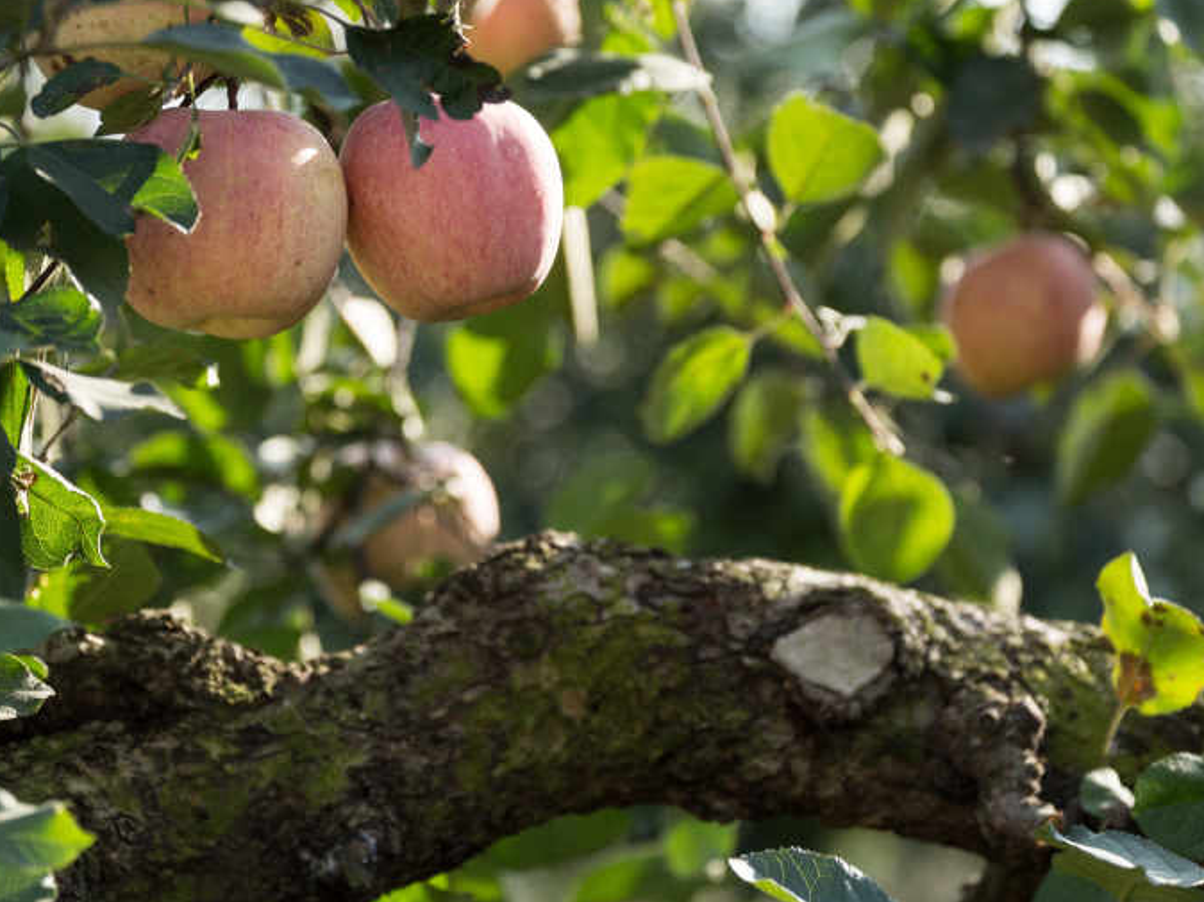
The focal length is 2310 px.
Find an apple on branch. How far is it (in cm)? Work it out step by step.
Pixel: (242, 225)
Opposite edges: (197, 329), (286, 115)
Apparent size = sqrt((286 - 197)^2 + (329 - 115)^2) = 232 px
Physical size: about 7.8 cm
Distance = focal length * physical size / apparent size = 2310 * 7.8 / 232 = 77.7 cm
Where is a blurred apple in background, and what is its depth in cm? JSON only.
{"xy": [138, 4], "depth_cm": 70.9}
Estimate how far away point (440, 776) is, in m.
0.92
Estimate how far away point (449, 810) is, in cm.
91.9
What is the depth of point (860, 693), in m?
0.94
